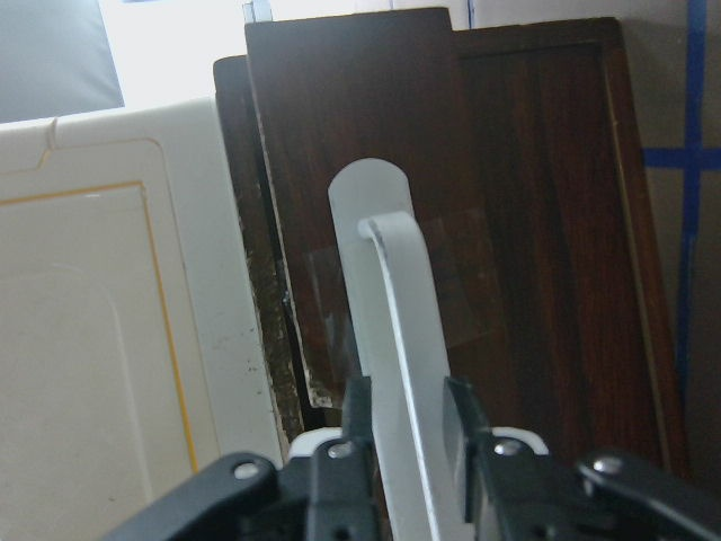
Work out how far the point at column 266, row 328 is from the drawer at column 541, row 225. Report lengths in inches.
Between the point at column 266, row 328 and the drawer at column 541, row 225, the distance is 5.6 in.
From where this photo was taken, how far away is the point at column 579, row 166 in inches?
The camera sees the point at column 579, row 166 at a depth of 10.4 in.
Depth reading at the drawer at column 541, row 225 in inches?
Looking through the camera, the drawer at column 541, row 225 is about 10.3 in away.
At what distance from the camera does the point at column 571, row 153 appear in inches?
From where the picture was taken, the point at column 571, row 153 is about 10.4 in away.
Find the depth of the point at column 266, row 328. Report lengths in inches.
The z-distance from the camera to the point at column 266, row 328 is 9.4 in.
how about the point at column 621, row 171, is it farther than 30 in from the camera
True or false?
false
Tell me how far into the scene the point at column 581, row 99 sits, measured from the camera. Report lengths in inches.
The distance between the lens and the point at column 581, row 99 is 10.4 in.
